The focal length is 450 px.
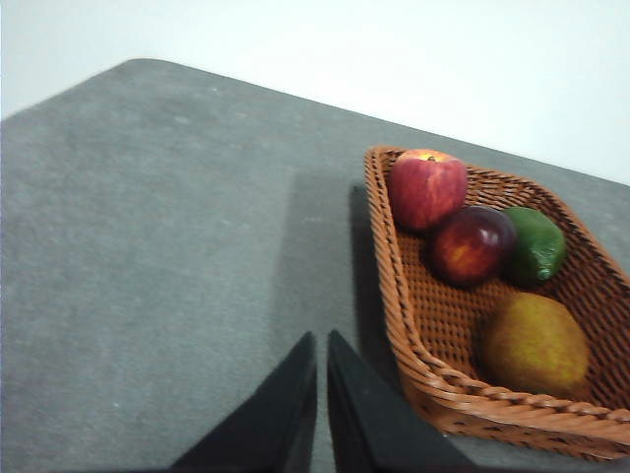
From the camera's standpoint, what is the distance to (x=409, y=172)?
1.220 ft

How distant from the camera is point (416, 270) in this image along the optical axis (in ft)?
1.169

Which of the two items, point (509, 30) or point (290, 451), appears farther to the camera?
point (509, 30)

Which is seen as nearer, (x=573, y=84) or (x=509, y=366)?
(x=509, y=366)

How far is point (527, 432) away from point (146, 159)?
367mm

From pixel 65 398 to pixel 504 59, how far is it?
679 mm

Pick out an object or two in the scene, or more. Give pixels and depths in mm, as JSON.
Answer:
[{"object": "wicker basket", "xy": [413, 356], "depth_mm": 203}]

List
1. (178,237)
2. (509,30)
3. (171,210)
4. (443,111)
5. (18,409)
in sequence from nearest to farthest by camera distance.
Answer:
1. (18,409)
2. (178,237)
3. (171,210)
4. (509,30)
5. (443,111)

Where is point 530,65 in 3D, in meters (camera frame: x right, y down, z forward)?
(0.305, -0.252, 0.660)

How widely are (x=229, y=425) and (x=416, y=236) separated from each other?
336mm

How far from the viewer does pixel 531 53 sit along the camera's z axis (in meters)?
0.649

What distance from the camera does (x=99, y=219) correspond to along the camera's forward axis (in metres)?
0.325

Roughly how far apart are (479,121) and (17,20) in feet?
2.311

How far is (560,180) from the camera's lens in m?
0.687

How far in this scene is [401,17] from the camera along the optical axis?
0.630 metres

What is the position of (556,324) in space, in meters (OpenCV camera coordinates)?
(0.135, 0.051, 0.259)

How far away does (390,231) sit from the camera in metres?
0.296

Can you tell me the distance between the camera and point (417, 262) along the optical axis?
366 mm
